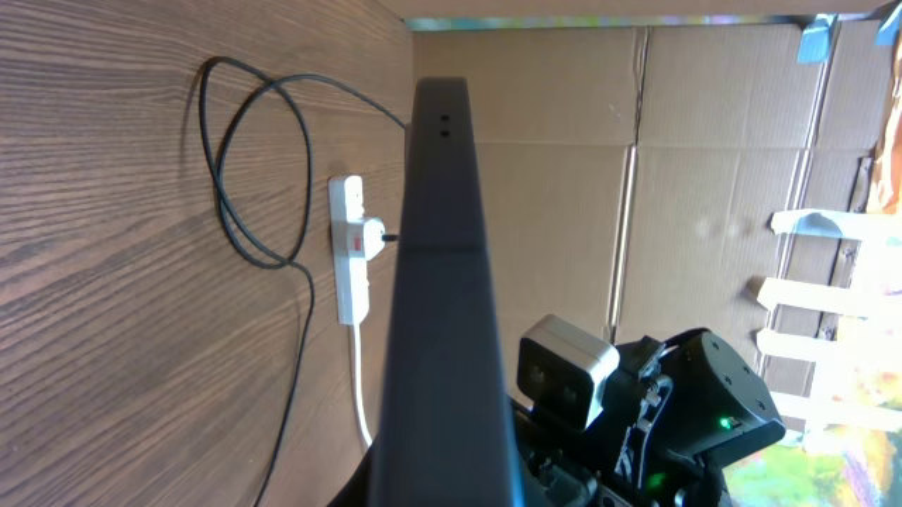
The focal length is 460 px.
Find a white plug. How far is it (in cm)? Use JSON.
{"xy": [358, 231], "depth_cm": 59.2}
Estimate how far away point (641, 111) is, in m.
0.87
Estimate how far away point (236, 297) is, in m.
0.42
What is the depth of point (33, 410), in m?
0.25
